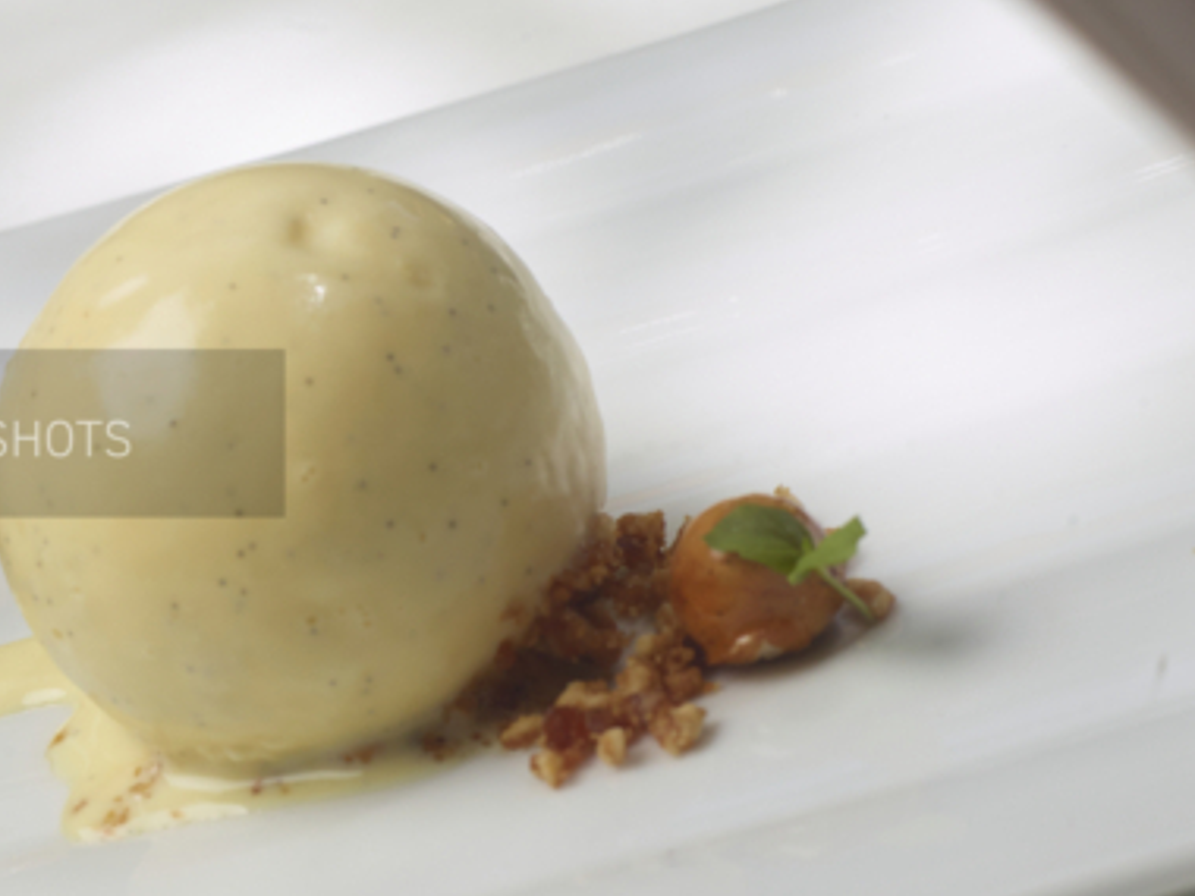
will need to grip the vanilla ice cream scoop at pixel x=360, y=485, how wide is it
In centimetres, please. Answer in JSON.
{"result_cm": 5.0}

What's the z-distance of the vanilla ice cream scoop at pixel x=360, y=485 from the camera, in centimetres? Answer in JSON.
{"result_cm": 39.6}

